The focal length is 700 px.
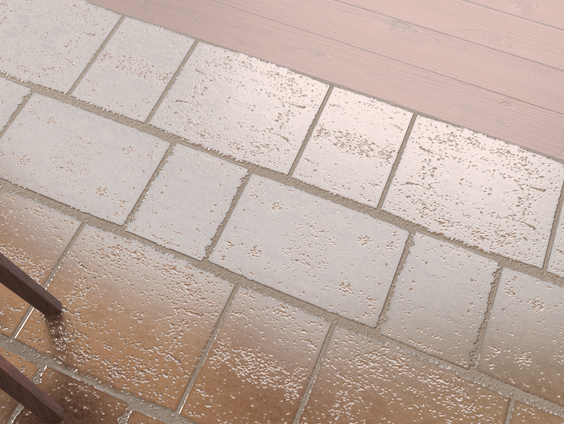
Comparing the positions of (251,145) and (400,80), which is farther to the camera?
(400,80)

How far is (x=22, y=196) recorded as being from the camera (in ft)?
7.12

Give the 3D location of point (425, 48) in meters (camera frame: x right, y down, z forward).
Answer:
(0.52, -0.59, 2.56)

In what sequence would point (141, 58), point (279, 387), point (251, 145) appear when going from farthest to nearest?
point (141, 58) → point (251, 145) → point (279, 387)

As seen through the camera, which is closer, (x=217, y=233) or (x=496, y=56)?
(x=217, y=233)

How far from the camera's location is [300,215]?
2194 millimetres

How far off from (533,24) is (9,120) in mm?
1910

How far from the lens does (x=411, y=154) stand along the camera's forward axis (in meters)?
2.33

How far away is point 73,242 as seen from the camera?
2103 millimetres

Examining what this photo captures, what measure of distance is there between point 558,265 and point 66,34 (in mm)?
1832

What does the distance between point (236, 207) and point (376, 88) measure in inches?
26.8

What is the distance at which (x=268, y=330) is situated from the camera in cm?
201

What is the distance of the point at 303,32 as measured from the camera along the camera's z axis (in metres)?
2.57

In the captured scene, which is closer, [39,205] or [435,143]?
[39,205]

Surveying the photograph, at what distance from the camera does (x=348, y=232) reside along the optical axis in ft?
7.14

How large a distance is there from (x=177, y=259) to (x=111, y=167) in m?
0.40

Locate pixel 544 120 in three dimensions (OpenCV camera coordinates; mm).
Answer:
(884, -310, 2427)

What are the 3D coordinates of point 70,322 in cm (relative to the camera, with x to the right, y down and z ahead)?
(-61, 32, 198)

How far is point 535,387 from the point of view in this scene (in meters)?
1.97

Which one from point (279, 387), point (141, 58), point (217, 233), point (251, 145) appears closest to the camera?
point (279, 387)

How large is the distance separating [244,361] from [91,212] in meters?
0.67

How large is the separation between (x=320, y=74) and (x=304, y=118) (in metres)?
0.20

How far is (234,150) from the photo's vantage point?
2.30 metres
